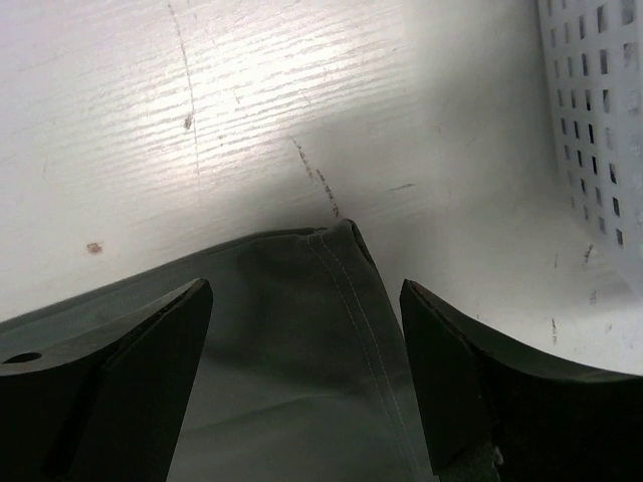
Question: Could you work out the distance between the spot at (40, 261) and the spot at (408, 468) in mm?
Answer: 220

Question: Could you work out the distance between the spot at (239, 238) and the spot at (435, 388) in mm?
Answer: 110

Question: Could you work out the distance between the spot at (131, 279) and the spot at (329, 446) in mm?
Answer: 138

